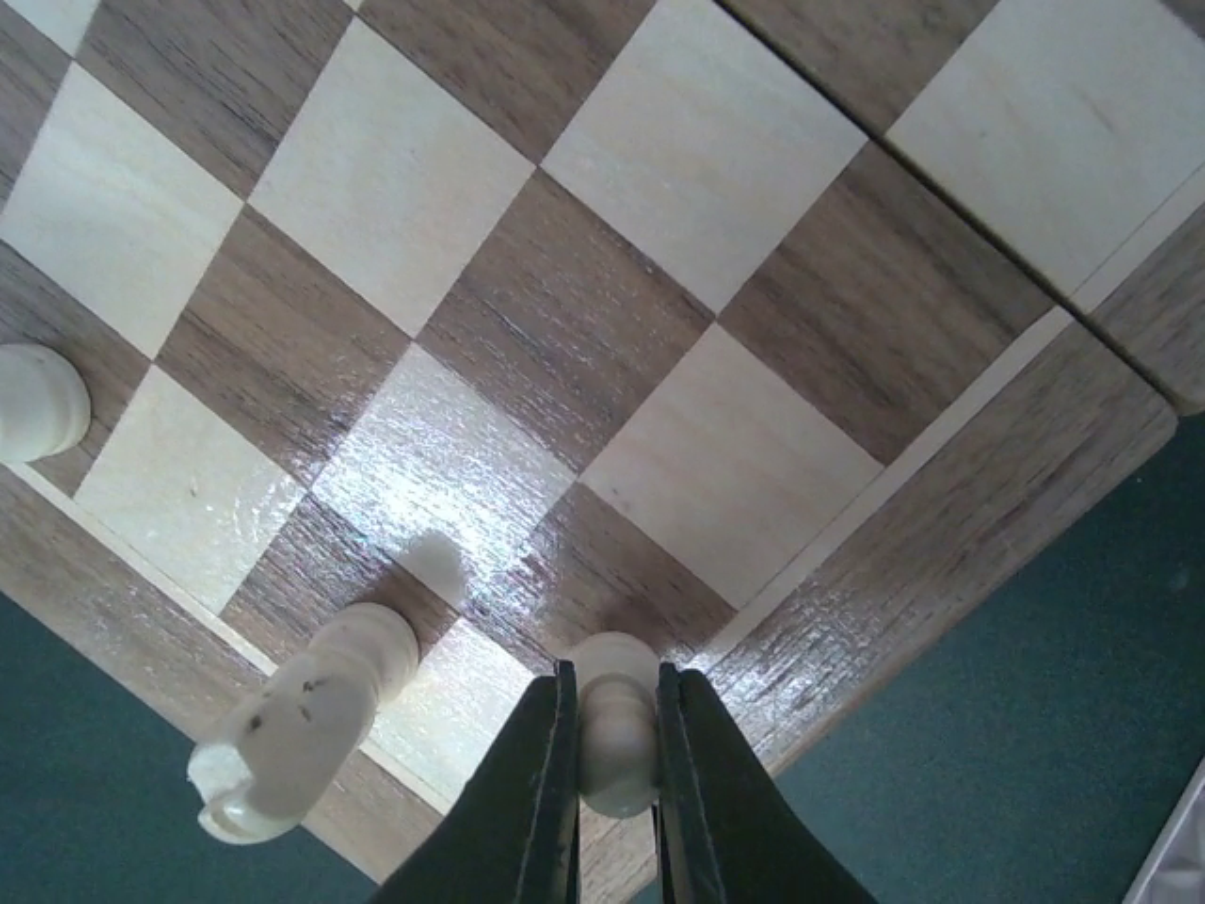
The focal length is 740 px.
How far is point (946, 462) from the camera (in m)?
0.098
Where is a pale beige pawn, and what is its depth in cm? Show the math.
Position in the image: (44, 394)
Endpoints: (45, 349), (45, 456)
Span in pixels = 456 - 349 = 107 px
Physical span ≈ 1.6 cm
Depth = focal length · physical span / span in pixels = 740 · 1.6 / 107 = 11.1 cm
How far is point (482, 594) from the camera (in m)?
0.113
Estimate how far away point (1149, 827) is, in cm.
13.4
